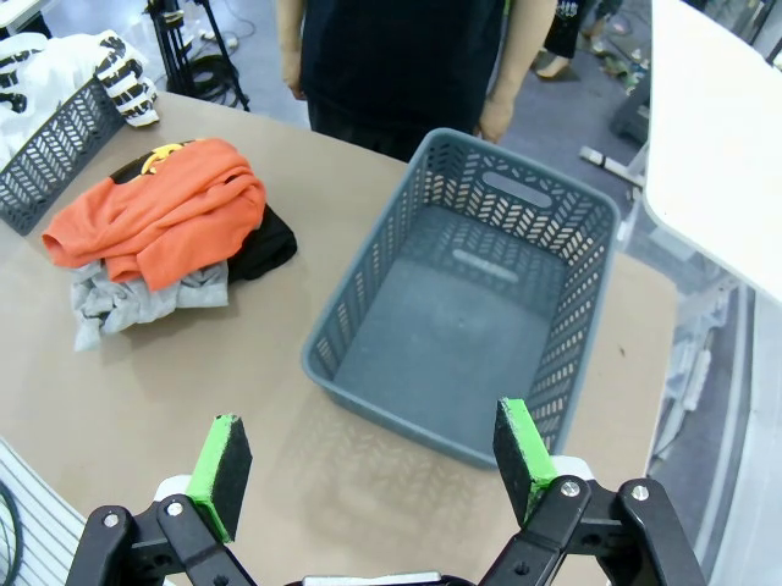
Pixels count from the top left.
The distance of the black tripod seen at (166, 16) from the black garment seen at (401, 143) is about 1043 millimetres.
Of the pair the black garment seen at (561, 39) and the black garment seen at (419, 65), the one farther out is the black garment seen at (561, 39).
